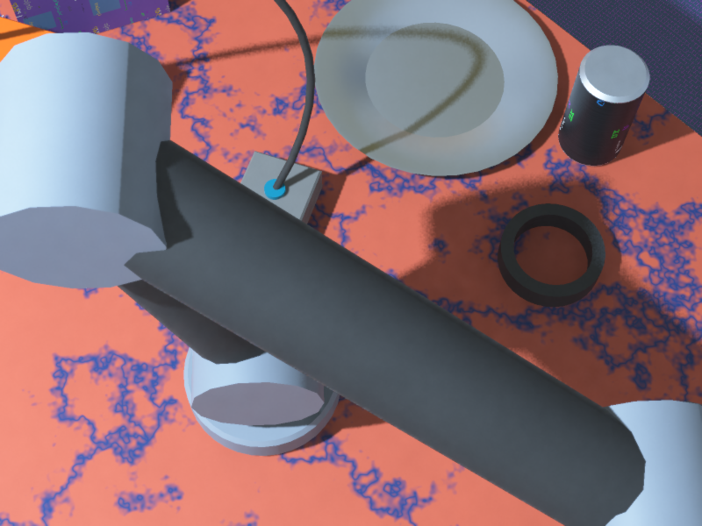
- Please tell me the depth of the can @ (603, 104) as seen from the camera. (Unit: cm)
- 105.8 centimeters
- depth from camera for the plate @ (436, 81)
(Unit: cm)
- 119.6 centimeters
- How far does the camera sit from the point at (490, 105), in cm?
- 118.4 centimeters
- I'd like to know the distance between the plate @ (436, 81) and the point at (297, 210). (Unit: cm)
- 22.6 centimeters
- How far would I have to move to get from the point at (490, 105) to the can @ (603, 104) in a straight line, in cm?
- 15.6 centimeters
